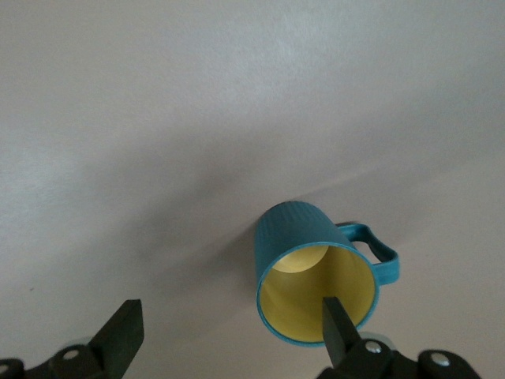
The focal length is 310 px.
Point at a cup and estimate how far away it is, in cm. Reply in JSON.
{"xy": [309, 260], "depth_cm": 30.1}
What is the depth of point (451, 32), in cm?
25.5
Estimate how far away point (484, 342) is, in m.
0.344
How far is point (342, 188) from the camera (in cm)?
28.7
